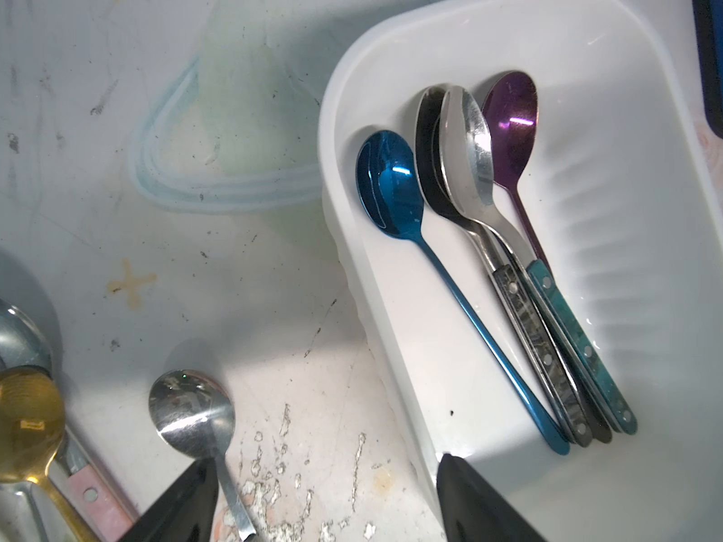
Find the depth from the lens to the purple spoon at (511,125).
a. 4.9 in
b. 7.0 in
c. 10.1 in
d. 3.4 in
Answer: b. 7.0 in
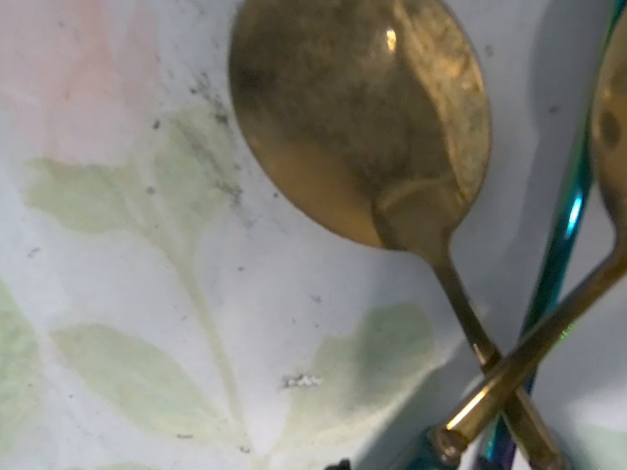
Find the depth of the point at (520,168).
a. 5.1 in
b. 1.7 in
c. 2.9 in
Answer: c. 2.9 in
